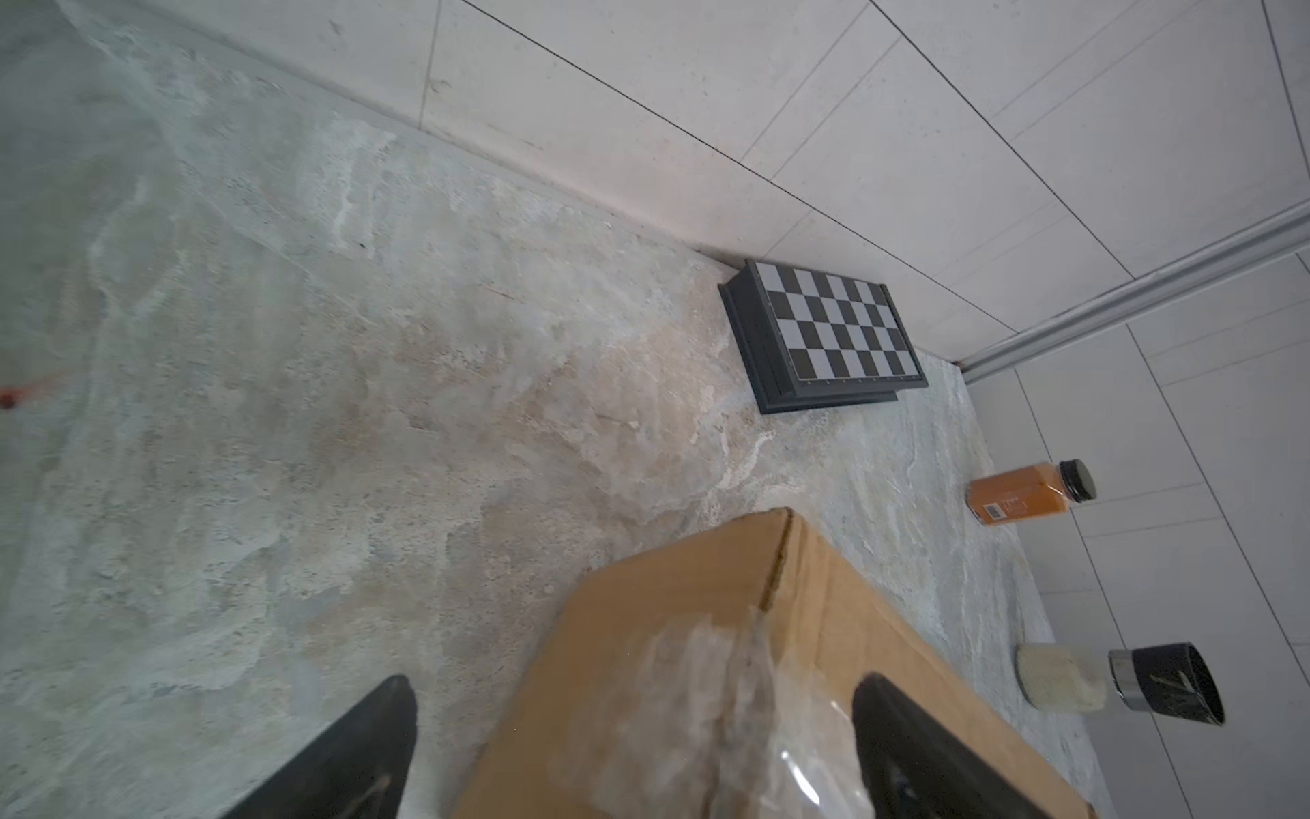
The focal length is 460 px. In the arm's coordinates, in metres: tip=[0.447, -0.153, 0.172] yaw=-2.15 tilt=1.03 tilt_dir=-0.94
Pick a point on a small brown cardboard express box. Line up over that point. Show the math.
Small brown cardboard express box: pixel (812, 612)
Going straight down, the gripper lands at: (454, 692)
Error right in the image ≈ 0.075 m
Error up in the image ≈ 0.021 m
Image right, in the arm's axes = (cos(yaw), sin(yaw)) = (cos(-2.15), sin(-2.15)) = (-0.547, -0.837)
Image up, in the arm's axes = (-sin(yaw), cos(yaw)) = (0.837, -0.547)
Move = error right * image right + error up * image up = 0.075 * (-0.547, -0.837) + 0.021 * (0.837, -0.547) = (-0.023, -0.074) m
Goal = tip + move = (0.447, -0.153) + (-0.023, -0.074) = (0.424, -0.227) m
Distance to move = sqrt((-0.023)^2 + (-0.074)^2) = 0.077 m
Lined up to begin with (within 0.02 m)? 0.077 >= 0.02, so no
